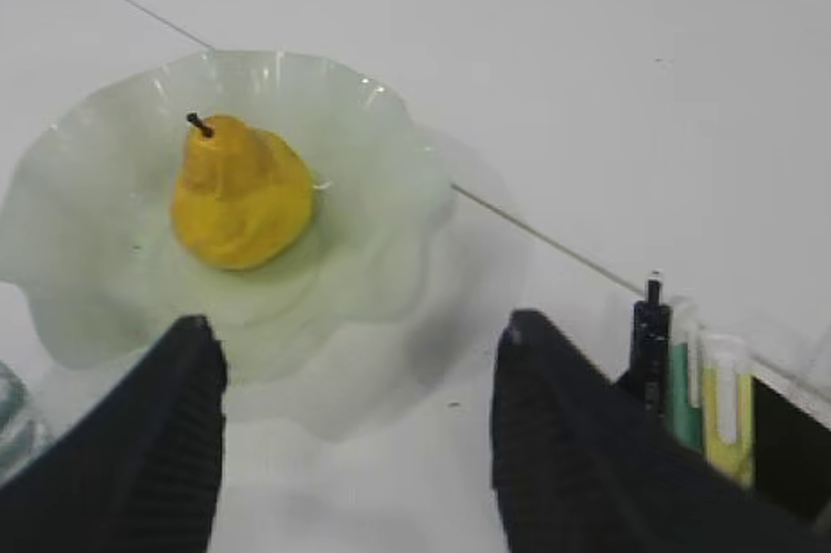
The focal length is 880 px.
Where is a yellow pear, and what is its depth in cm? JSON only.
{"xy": [242, 194], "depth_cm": 42.2}
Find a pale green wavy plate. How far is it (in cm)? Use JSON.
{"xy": [38, 244], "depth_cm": 43.4}
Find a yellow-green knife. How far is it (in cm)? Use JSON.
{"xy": [726, 408], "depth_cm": 28.5}
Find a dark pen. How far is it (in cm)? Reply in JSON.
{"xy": [649, 339], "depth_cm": 28.0}
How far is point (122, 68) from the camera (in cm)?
60.0
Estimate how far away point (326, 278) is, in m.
0.45
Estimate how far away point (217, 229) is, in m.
0.43
